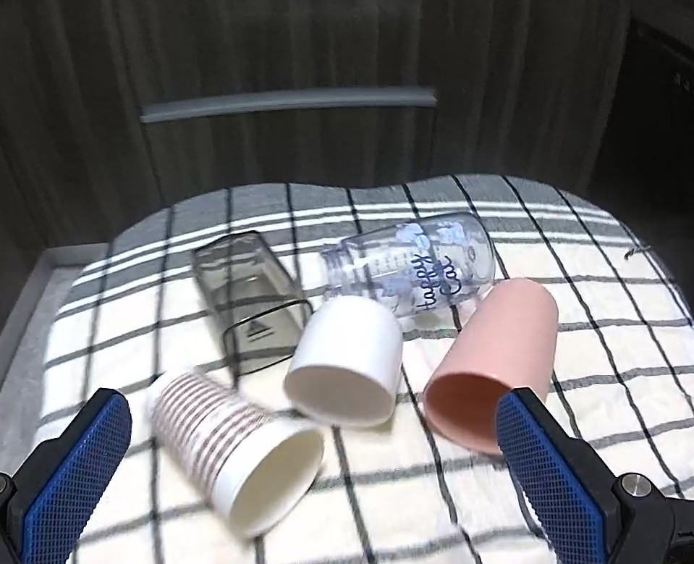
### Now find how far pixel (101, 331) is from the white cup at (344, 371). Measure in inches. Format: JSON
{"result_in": 8.6}

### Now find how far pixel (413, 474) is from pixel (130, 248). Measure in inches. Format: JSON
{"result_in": 13.0}

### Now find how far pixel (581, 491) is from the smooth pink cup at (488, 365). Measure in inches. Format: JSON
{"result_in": 6.3}

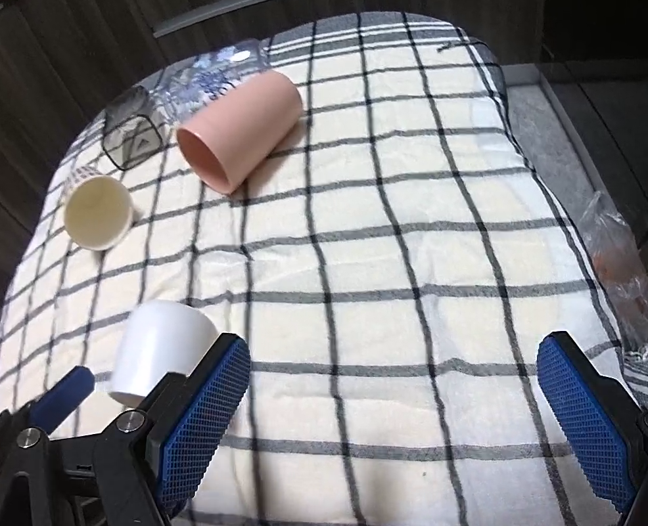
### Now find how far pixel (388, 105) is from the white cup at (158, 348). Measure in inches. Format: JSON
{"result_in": 11.4}

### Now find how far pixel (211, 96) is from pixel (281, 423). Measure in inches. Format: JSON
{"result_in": 12.4}

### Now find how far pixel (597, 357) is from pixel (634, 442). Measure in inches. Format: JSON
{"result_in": 6.1}

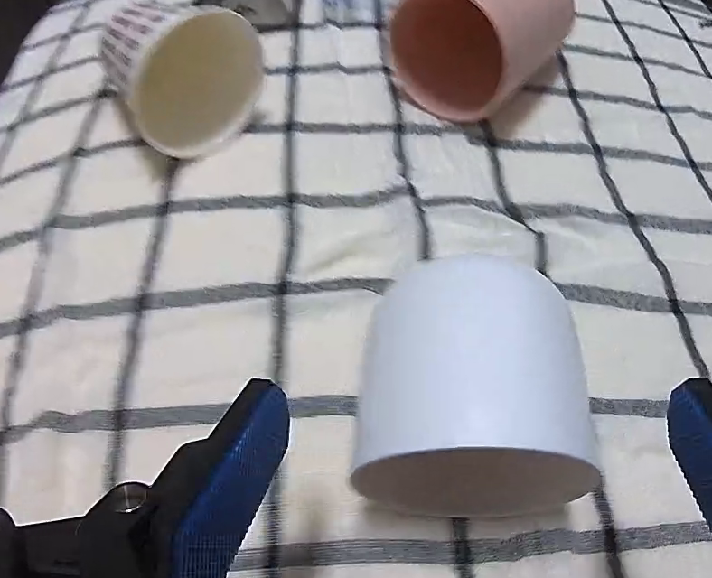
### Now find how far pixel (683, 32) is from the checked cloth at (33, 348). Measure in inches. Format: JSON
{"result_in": 18.6}

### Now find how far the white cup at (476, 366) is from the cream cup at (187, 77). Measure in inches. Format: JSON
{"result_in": 7.7}

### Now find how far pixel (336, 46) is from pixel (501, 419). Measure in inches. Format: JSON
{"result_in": 10.9}

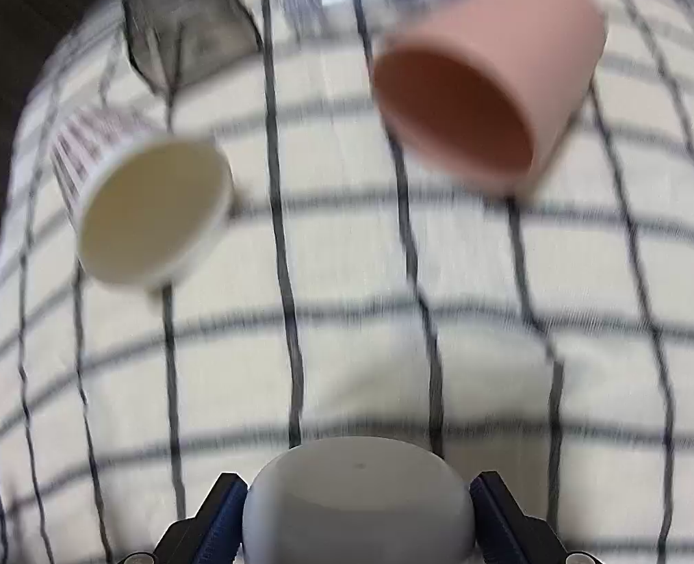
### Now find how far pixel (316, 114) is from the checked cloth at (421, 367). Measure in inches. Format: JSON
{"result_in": 5.3}

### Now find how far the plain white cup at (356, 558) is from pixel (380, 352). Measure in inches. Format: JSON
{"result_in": 3.9}

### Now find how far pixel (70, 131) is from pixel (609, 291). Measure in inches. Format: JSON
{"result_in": 10.2}

